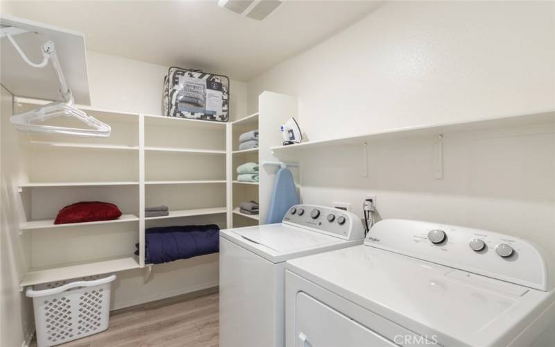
The white shelving unit at 121,183 is approximately 1.6 m in width.
The maximum extent of the red folded blanket is roughly 0.4 m.
